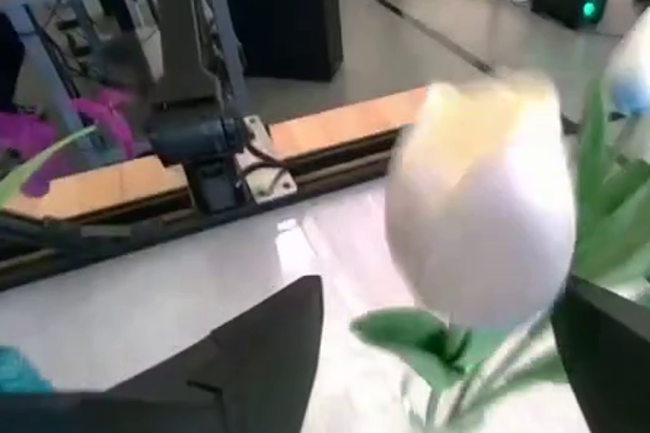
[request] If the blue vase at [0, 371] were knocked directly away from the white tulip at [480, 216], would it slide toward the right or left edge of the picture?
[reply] Left.
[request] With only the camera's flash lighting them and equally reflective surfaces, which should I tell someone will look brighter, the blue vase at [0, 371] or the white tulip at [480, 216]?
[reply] The white tulip.
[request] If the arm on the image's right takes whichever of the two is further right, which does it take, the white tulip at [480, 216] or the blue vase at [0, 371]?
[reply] The white tulip.
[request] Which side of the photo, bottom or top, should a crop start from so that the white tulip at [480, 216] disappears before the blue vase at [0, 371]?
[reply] Top.
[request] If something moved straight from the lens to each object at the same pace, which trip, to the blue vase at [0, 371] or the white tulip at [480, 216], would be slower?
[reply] The blue vase.
